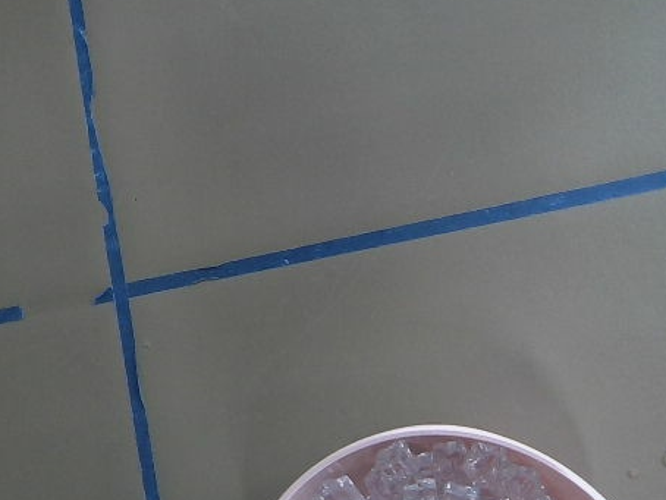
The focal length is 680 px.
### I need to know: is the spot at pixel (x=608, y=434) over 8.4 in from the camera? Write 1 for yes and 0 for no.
1

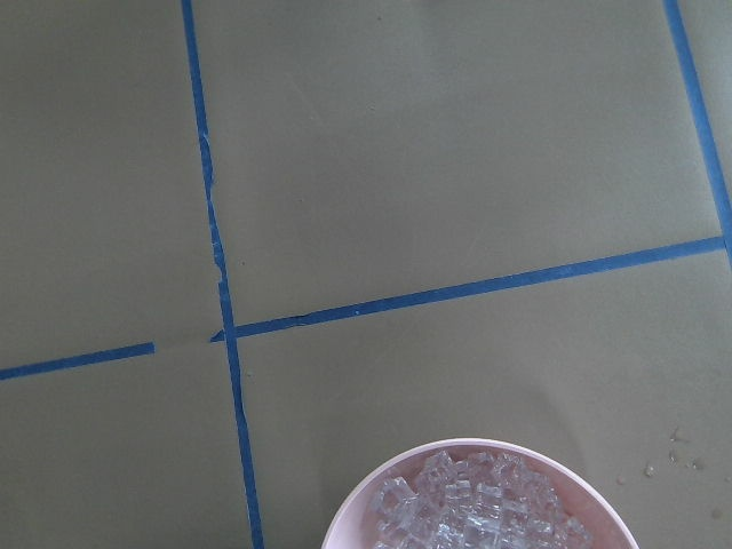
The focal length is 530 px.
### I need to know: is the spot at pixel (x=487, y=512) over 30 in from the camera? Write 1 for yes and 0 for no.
0

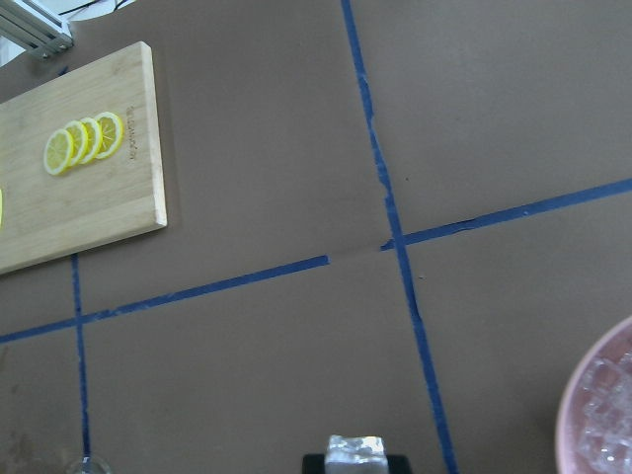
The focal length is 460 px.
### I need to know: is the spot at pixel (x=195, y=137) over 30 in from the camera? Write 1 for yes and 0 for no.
0

